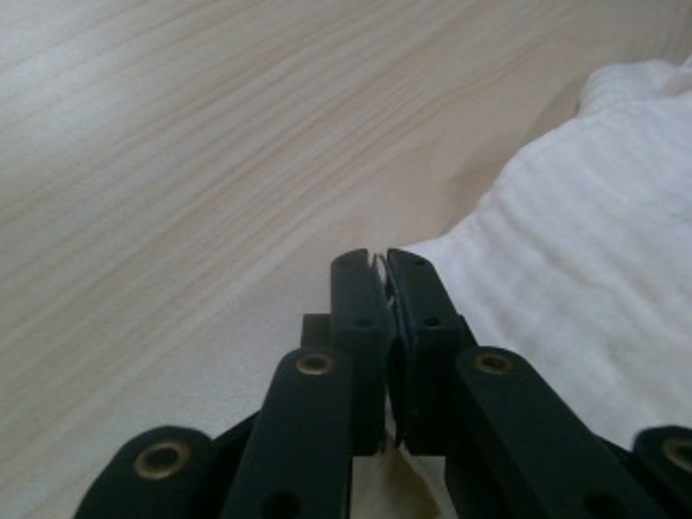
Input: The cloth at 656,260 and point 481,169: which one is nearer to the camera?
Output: the cloth at 656,260
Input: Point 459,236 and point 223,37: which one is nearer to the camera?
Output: point 459,236
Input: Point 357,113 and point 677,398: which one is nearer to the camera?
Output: point 677,398
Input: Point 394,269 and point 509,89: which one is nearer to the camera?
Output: point 394,269
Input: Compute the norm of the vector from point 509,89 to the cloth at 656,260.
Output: about 9.3 cm
